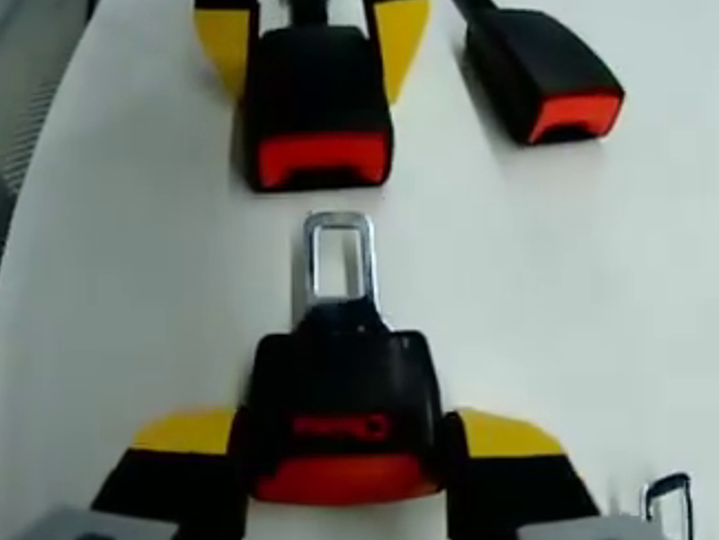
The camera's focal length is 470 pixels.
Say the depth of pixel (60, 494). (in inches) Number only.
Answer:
4.4
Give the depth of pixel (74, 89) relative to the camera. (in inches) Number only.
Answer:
7.3
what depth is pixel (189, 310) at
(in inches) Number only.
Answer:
5.6
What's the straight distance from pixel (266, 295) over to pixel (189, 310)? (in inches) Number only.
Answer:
1.0
